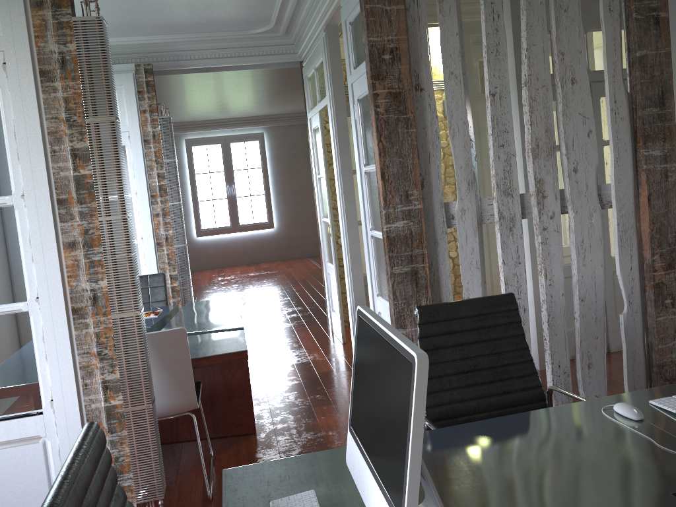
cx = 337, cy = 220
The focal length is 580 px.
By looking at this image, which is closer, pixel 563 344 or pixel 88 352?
pixel 88 352

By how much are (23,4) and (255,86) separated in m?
6.24

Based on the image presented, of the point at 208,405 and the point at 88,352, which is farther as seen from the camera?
the point at 208,405

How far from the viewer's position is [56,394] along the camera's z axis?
7.82 ft

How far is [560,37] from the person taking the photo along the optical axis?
2.67m

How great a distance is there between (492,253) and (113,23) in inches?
148

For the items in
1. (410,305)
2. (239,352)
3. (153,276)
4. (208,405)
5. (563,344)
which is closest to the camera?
(410,305)

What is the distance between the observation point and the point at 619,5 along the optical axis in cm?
273

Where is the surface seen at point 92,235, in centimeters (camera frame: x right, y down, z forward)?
(-99, 6, 237)

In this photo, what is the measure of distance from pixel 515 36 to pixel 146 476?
3572 mm

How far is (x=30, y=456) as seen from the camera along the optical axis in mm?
2399

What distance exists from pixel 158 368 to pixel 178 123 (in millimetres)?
9437

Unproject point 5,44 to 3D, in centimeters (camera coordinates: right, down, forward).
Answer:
(-130, -69, 229)

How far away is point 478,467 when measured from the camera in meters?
1.58

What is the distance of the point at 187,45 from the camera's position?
5.59 metres

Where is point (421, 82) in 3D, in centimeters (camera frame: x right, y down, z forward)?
(36, -60, 255)

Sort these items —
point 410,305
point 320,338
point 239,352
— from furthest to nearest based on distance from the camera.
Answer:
point 320,338 → point 239,352 → point 410,305

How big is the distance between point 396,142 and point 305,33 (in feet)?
10.2

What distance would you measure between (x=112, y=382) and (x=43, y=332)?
344 millimetres

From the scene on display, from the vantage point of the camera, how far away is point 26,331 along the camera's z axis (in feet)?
7.79

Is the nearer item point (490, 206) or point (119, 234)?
point (119, 234)

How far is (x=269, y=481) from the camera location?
162 centimetres

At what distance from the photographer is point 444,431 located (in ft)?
5.97
